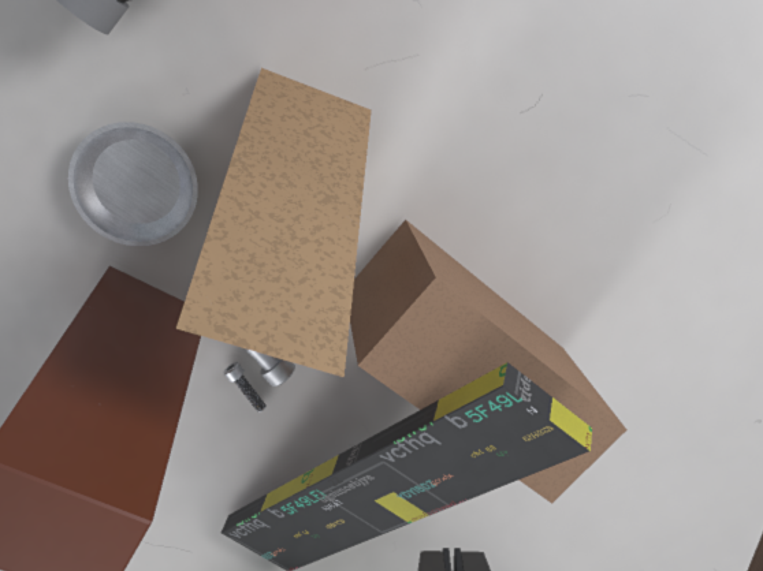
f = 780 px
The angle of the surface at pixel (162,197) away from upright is 90°.
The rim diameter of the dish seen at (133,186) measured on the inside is 51 mm.
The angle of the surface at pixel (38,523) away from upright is 90°.
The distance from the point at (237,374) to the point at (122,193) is 101 mm.
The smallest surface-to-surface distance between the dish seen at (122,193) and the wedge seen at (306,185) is 9 mm.
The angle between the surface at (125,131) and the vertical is 45°.
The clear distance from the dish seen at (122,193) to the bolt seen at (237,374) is 71 mm.
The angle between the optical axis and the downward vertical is 21°.
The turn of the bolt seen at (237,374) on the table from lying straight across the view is 60°.
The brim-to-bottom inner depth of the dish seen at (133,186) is 7 mm.
